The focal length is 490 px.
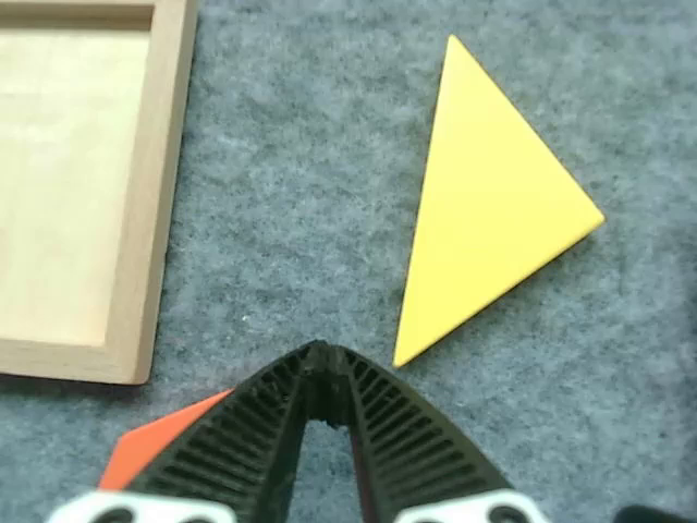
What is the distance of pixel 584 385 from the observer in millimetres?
131

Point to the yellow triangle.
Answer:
[490,207]

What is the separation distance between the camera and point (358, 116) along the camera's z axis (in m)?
0.15

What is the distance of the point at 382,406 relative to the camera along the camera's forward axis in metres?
0.10

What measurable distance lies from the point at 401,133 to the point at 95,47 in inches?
3.88

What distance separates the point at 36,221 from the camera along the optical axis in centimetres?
14.5

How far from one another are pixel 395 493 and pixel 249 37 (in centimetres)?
13.5

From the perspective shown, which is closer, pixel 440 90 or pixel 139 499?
pixel 139 499

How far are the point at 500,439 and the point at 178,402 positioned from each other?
88mm

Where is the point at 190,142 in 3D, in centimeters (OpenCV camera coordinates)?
(-5.1, -3.6, 14.8)

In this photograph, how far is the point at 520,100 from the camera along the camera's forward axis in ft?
0.47

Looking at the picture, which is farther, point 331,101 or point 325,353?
point 331,101

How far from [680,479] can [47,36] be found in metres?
0.22

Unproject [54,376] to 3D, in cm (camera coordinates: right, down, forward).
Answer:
(-8.0, 3.0, 13.0)

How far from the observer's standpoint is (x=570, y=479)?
0.417 ft

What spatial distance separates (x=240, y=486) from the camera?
80 mm

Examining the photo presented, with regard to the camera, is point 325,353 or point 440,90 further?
point 440,90

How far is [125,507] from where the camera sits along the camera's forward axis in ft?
0.23
